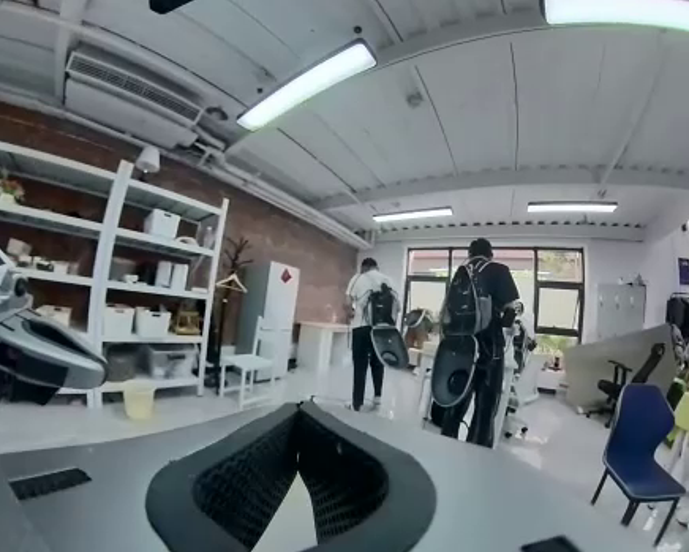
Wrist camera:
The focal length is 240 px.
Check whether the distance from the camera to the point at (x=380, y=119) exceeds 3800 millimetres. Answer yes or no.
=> no
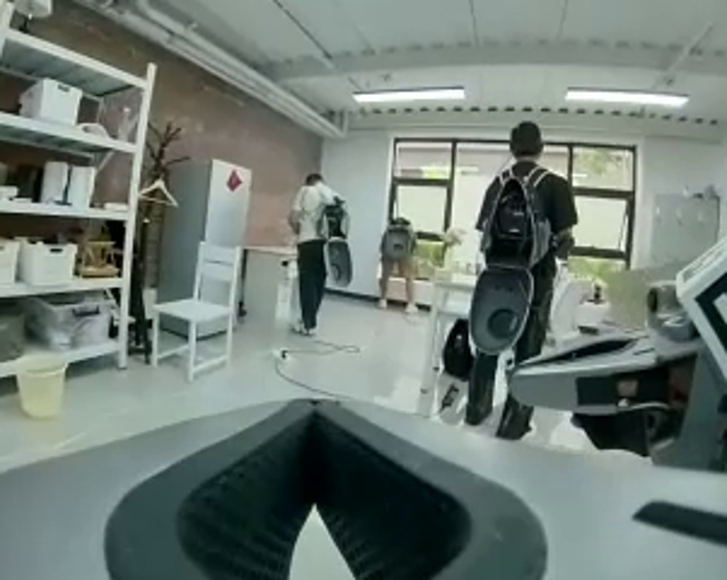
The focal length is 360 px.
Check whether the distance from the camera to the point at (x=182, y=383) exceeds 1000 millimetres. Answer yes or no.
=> yes
